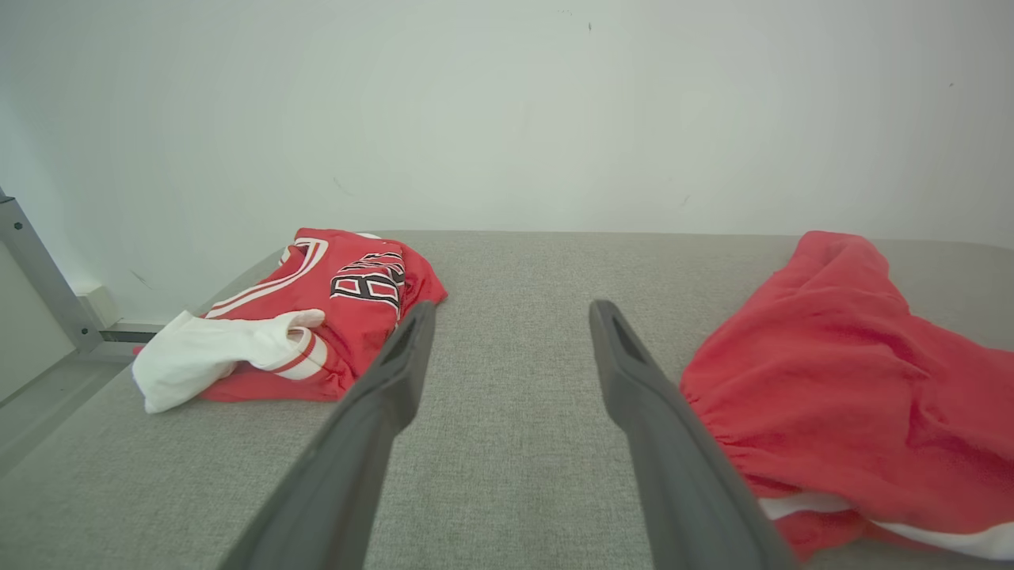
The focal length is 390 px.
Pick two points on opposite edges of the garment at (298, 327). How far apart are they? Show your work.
True span ≈ 19.4 cm
Edges: (203, 396), (410, 249)
Span in pixels = √((410 − 203)² + (396 − 249)²) = 254 px
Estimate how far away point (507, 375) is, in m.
0.267
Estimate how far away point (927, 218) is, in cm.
65.7
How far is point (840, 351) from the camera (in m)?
0.205
